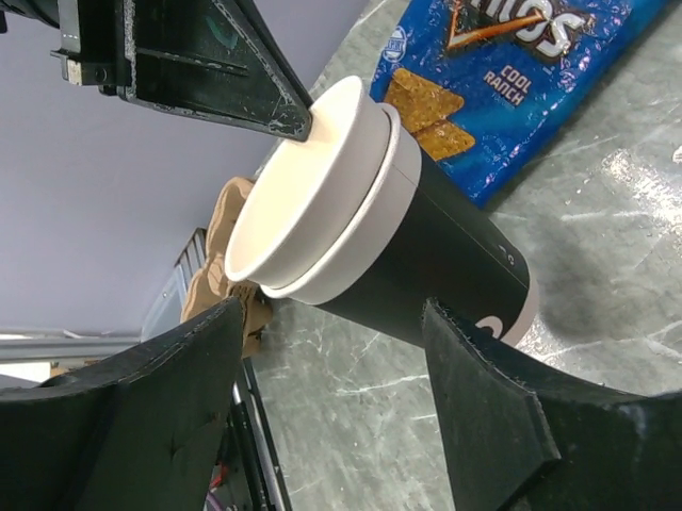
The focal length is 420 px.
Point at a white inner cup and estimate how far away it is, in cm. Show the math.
Position in the image: (278, 242)
Edge pixels: (250, 279), (370, 99)
Size in the image = sqrt((370 - 250)^2 + (279 - 99)^2) = 216 px
Physical size: about 7.4 cm
Depth = focal length * physical size / size in the image = 420 * 7.4 / 216 = 14.4 cm
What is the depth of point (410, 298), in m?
0.160
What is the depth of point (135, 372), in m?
0.080
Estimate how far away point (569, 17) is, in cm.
24.7
